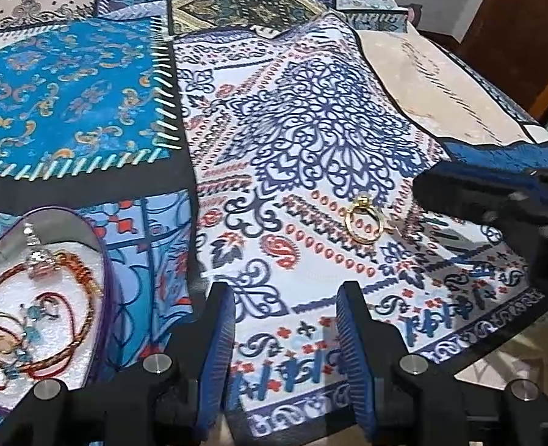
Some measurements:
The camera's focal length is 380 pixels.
For the log: distance between the point at (x=236, y=420) and the patchwork bedspread at (x=42, y=111)? Roughly is fine.
=> approx. 10 inches
Camera-to-patchwork bedspread at (x=42, y=111) range? Roughly is fine.
=> approx. 9 inches
Please estimate how far the point at (x=276, y=379) lies from the point at (x=538, y=53). Roughly is fine.
=> approx. 77 inches
What's the z-distance of the point at (x=368, y=344) from the camera? Roughly is fine.
=> approx. 3 inches
Estimate depth: the point at (x=354, y=274). Roughly is fine.
=> approx. 6 inches
Depth check: which is nearer the camera, the point at (x=538, y=53) or the point at (x=236, y=420)?
=> the point at (x=236, y=420)
Is it the point at (x=40, y=186) or the point at (x=434, y=341) that's closer to the camera?
=> the point at (x=434, y=341)
Distance from the point at (x=434, y=341) to the point at (x=40, y=186)? Roughly is fine.
=> approx. 9 inches
